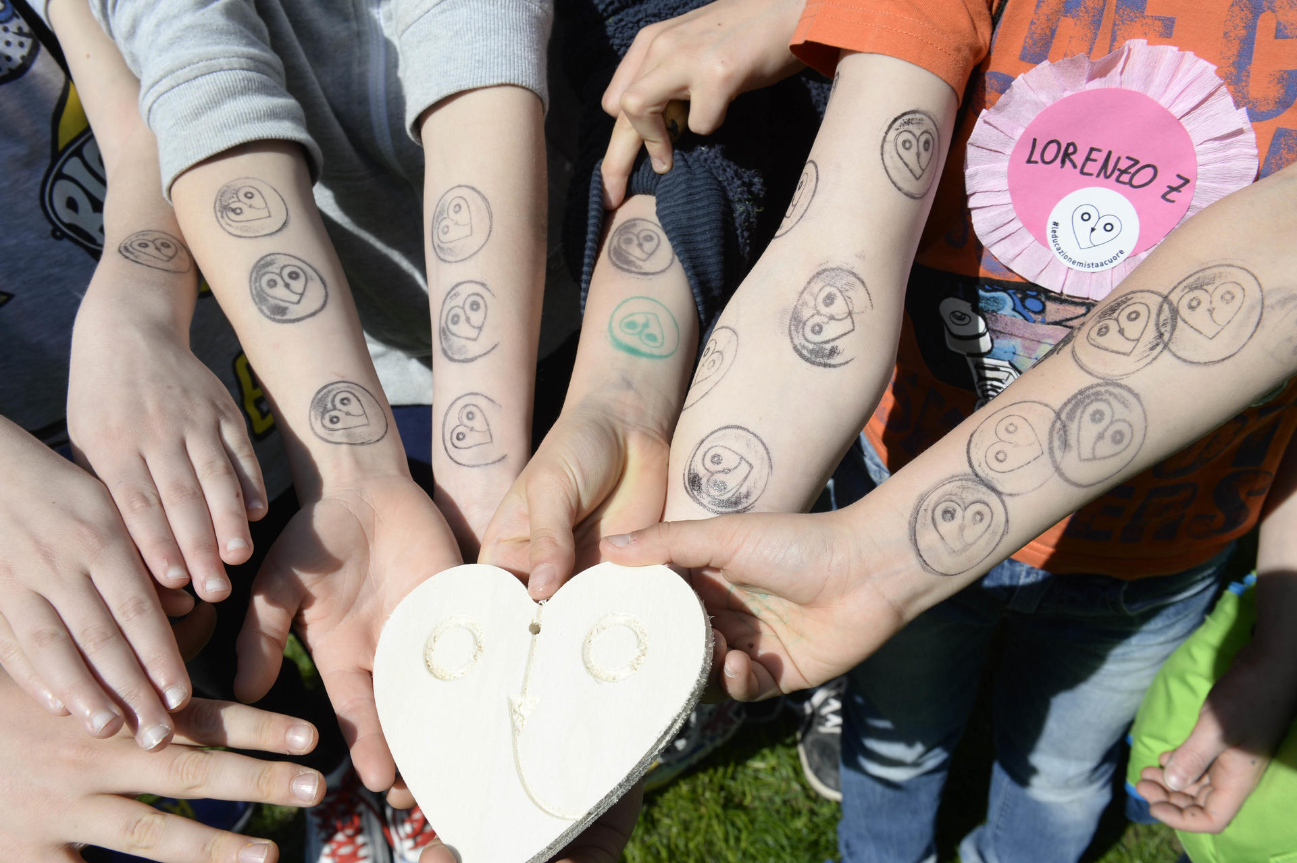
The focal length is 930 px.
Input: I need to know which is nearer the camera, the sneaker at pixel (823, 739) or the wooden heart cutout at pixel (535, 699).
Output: Going with the wooden heart cutout.
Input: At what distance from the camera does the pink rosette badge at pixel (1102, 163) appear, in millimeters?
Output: Somewhere near 435 mm.
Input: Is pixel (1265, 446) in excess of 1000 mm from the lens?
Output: No.
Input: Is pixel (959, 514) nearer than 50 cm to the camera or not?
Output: Yes.
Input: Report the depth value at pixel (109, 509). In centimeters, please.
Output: 42.7 cm or so.
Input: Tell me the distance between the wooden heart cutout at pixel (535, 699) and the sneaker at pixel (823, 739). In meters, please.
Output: About 0.469 m, straight-line.
